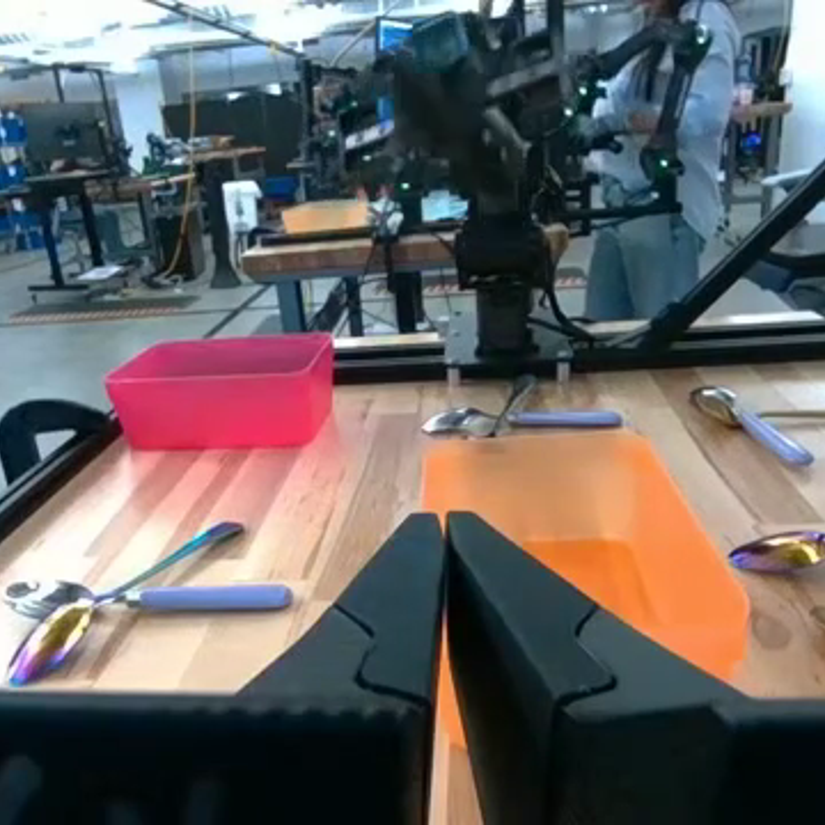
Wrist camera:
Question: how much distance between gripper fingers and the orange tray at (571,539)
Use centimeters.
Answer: approx. 36 centimeters

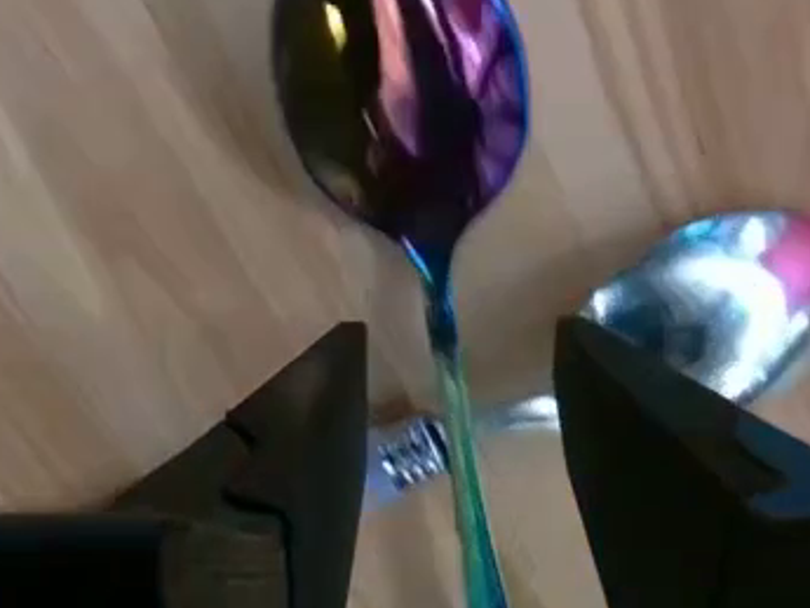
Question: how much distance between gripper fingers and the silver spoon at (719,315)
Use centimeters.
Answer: approx. 4 centimeters

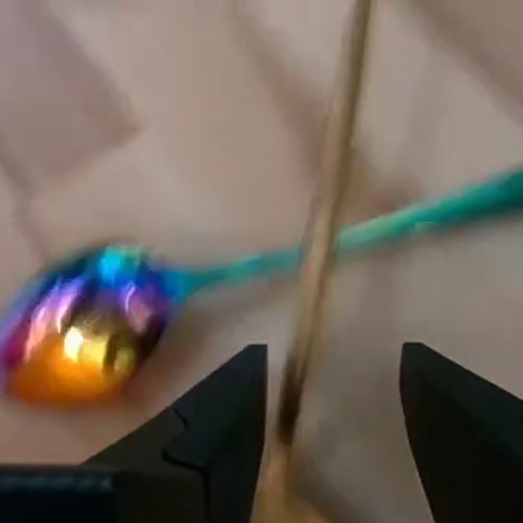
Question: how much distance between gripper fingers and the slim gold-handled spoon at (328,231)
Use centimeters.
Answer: approx. 3 centimeters

